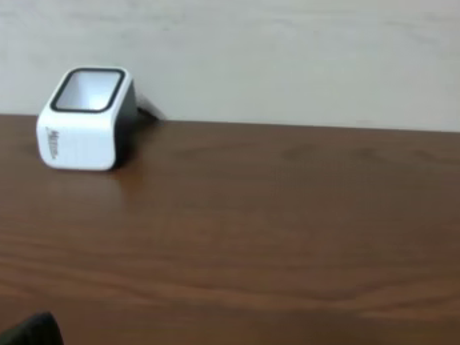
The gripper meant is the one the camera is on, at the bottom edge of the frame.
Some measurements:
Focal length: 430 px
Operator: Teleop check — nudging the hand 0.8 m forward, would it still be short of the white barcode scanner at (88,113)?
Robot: No.
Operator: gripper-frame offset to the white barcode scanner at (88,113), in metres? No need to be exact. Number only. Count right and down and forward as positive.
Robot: [-0.20, 0.05, 0.38]
